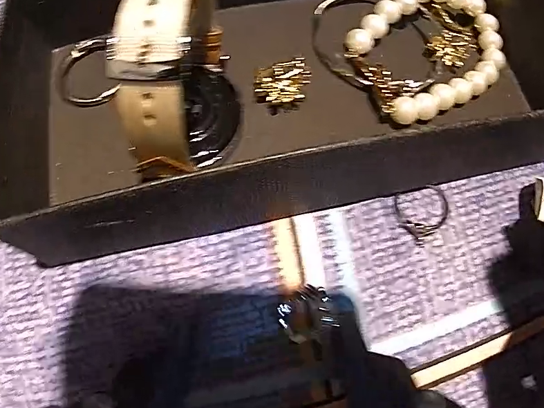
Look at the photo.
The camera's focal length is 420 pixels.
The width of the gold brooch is 2.1 cm.
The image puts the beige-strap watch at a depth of 9.0 cm.
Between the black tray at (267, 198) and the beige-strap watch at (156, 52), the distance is 4.9 cm.
